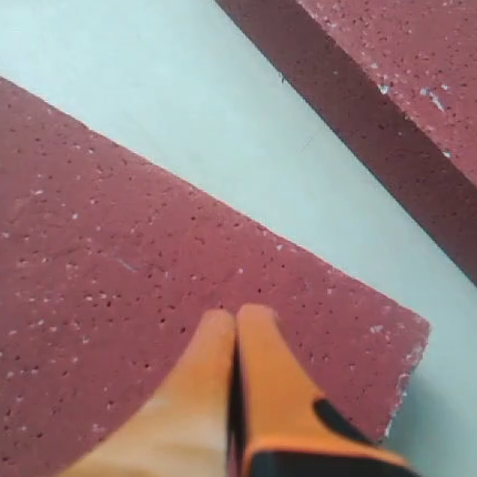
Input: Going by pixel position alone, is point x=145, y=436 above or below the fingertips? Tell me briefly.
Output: Point x=145, y=436 appears below the fingertips in the 2D image.
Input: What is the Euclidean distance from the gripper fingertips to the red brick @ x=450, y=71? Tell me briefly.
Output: 16.7 centimeters.
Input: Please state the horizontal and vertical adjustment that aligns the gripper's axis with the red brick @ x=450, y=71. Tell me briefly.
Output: You'd move 9.0 centimeters right and 4.3 centimeters up.
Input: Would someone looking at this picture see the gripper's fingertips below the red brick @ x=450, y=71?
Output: Yes.
